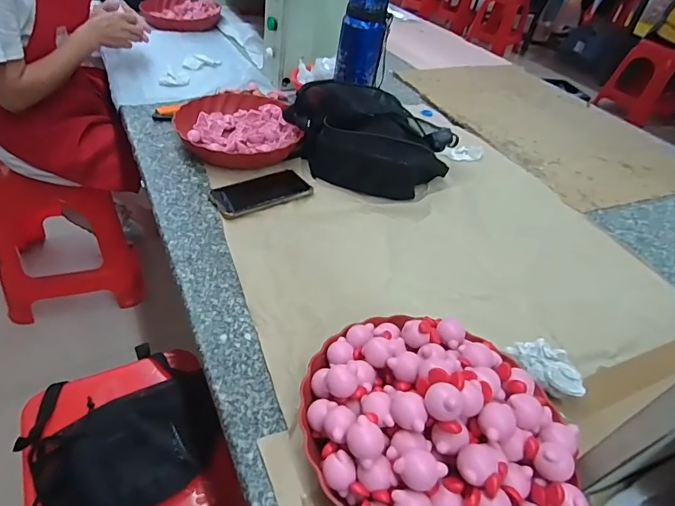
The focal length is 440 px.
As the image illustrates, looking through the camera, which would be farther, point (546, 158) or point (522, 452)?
point (546, 158)

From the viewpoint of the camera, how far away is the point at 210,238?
2.062ft

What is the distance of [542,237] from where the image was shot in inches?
27.56

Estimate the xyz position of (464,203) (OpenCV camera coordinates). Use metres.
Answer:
(0.217, -0.086, 0.780)

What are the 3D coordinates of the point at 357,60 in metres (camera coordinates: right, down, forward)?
(0.035, -0.360, 0.827)

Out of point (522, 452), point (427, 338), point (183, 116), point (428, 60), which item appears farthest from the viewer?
point (428, 60)

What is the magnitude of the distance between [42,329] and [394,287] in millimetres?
1252

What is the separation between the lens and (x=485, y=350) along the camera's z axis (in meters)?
0.449

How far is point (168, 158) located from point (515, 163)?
68.6 cm

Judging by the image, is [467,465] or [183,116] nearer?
[467,465]

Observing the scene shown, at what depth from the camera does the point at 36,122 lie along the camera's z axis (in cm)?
100.2

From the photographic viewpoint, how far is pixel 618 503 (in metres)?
0.406

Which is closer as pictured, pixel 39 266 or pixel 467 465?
pixel 467 465

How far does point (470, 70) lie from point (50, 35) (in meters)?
1.176

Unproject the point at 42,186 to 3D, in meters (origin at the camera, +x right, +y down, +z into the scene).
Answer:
(-0.890, -0.200, 1.239)

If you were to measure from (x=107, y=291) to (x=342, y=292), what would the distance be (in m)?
1.126

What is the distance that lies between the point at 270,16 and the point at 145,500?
3.306ft

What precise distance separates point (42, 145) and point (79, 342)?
0.639 m

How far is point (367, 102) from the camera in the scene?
30.19 inches

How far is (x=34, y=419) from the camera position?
0.645 metres

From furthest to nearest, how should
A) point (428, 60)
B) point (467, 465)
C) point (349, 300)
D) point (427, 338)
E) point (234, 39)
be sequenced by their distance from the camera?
1. point (428, 60)
2. point (234, 39)
3. point (349, 300)
4. point (427, 338)
5. point (467, 465)

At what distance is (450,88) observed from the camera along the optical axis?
1.242 m

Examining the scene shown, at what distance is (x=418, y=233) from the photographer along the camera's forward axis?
0.701 metres
